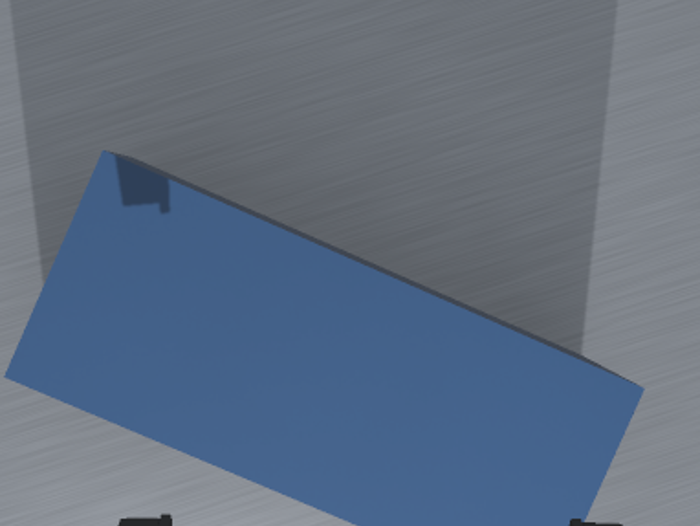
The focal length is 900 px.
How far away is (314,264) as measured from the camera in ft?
0.483

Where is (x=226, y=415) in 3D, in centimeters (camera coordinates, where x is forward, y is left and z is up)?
(14.8, 2.0, -2.5)

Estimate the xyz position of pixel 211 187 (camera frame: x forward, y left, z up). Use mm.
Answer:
(175, 27, 15)

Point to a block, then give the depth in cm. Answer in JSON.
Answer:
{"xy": [323, 376], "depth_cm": 14.9}

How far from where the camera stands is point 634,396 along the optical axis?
0.505ft

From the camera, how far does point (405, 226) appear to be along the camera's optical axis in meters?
0.179

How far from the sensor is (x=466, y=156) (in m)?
0.179

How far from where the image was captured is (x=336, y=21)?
6.89 inches

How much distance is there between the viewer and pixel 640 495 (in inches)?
7.40

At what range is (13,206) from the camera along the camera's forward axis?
172 millimetres

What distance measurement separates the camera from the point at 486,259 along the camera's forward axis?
18.1cm
